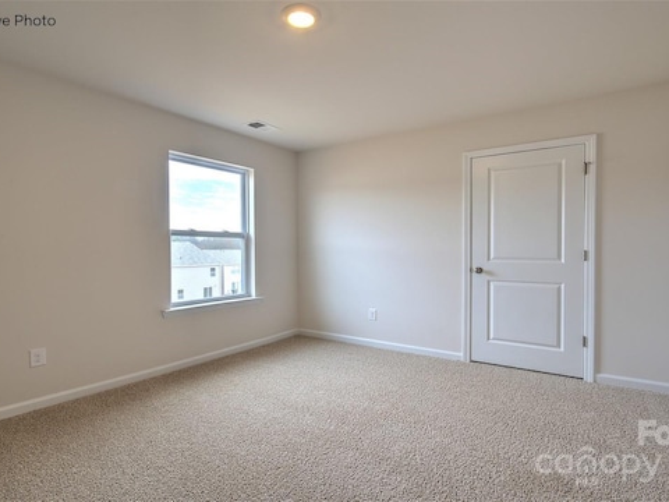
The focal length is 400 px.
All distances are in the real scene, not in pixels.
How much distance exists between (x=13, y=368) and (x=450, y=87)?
138 inches

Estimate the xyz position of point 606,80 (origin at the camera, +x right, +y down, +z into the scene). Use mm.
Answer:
(1918, -1201, 2823)

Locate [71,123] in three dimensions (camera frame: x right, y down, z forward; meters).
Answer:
(-1.85, -0.90, 2.84)

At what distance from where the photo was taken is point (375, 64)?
2.58 meters

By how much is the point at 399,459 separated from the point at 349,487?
1.16 feet

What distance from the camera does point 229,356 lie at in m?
3.97

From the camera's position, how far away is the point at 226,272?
4.10 metres

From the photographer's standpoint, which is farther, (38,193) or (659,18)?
(38,193)

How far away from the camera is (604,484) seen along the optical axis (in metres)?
1.84

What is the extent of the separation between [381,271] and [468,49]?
7.83 ft

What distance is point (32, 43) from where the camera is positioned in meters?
2.32

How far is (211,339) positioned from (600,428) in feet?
10.3

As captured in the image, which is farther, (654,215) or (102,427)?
(654,215)

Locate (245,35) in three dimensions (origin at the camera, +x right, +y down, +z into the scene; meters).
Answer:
(-0.49, -1.19, 2.23)

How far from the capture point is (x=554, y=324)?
3331 millimetres

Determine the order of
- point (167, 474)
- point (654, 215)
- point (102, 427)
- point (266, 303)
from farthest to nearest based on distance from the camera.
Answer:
point (266, 303), point (654, 215), point (102, 427), point (167, 474)

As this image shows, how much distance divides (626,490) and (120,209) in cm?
354

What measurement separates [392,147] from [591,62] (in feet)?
6.27

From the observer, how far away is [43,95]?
2.70 metres

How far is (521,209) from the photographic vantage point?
3438mm

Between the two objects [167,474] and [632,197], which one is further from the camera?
[632,197]

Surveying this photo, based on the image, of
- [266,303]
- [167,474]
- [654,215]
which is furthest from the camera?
[266,303]

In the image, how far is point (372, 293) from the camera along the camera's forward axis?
4.36 meters
